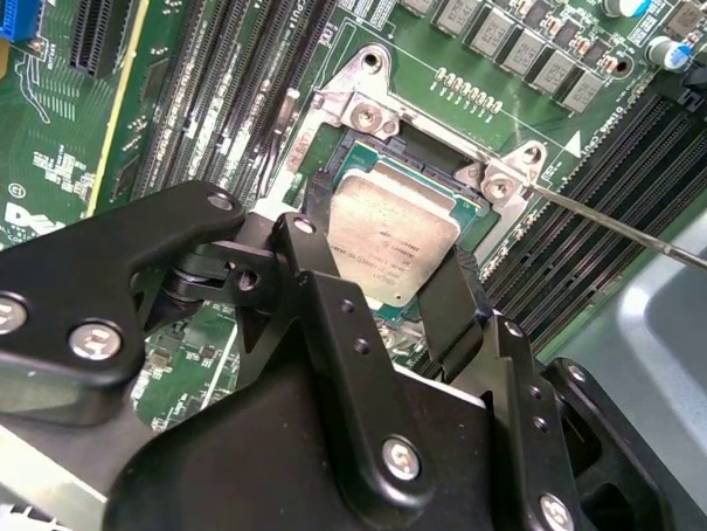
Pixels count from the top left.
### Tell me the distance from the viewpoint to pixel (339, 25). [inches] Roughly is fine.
5

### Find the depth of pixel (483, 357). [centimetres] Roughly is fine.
11

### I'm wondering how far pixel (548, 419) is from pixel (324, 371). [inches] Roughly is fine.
2

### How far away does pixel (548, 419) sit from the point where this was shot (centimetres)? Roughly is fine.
9

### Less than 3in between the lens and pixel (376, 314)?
No

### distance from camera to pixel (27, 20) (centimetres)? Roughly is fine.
12

